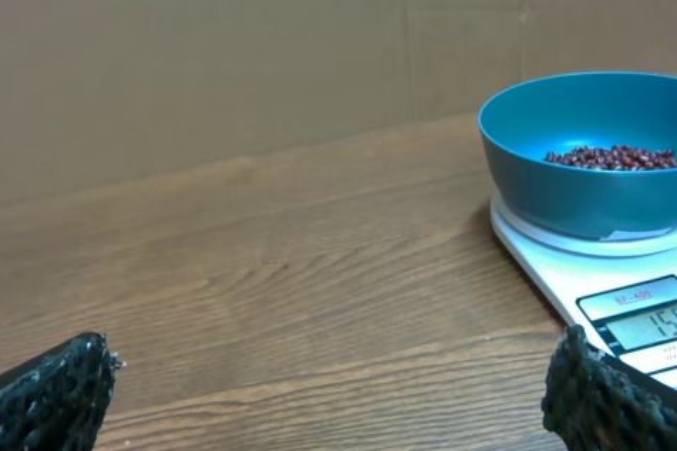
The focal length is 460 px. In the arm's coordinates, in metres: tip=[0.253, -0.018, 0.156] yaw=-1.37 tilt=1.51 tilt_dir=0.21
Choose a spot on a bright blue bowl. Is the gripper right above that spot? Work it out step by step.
Bright blue bowl: pixel (653, 111)
Where the gripper would land: below the image
Gap right in the image ~ 0.238 m
Gap up in the image ~ 0.278 m
Image right, in the arm's axes = (cos(yaw), sin(yaw)) = (cos(-1.37), sin(-1.37)) = (0.199, -0.980)
Image up, in the arm's axes = (-sin(yaw), cos(yaw)) = (0.980, 0.199)
Move = gap right * image right + gap up * image up = 0.238 * (0.199, -0.980) + 0.278 * (0.980, 0.199) = (0.320, -0.178) m
New position = tip + move = (0.253, -0.018) + (0.320, -0.178) = (0.573, -0.196) m
Distance to move = sqrt(0.320**2 + (-0.178)**2) = 0.366 m
Lined up (within 0.02 m)? 0.366 >= 0.02, so no
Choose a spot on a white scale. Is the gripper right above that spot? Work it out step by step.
White scale: pixel (674, 296)
Where the gripper would land: below the image
Gap right in the image ~ 0.185 m
Gap up in the image ~ 0.143 m
Image right, in the arm's axes = (cos(yaw), sin(yaw)) = (cos(-1.37), sin(-1.37)) = (0.199, -0.980)
Image up, in the arm's axes = (-sin(yaw), cos(yaw)) = (0.980, 0.199)
Move = gap right * image right + gap up * image up = 0.185 * (0.199, -0.980) + 0.143 * (0.980, 0.199) = (0.177, -0.153) m
New position = tip + move = (0.253, -0.018) + (0.177, -0.153) = (0.430, -0.171) m
Distance to move = sqrt(0.177**2 + (-0.153)**2) = 0.234 m
Lined up (within 0.02 m)? 0.234 >= 0.02, so no
